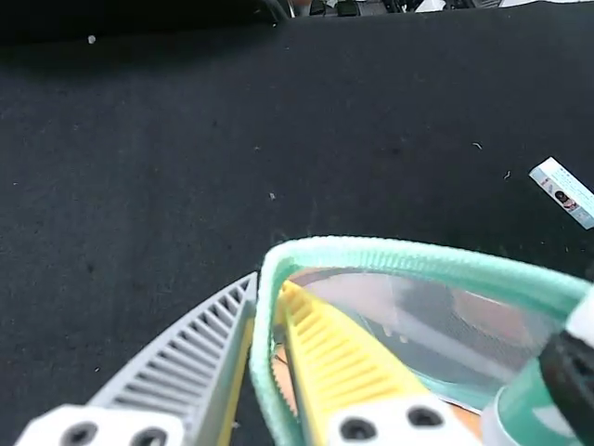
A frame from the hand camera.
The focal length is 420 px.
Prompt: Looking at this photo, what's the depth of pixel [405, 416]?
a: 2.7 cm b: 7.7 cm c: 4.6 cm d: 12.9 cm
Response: b

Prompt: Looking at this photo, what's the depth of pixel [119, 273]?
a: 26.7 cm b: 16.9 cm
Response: a

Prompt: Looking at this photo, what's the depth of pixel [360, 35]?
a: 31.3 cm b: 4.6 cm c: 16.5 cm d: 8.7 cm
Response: a

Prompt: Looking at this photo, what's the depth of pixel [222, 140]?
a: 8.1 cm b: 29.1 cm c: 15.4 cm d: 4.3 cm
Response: b

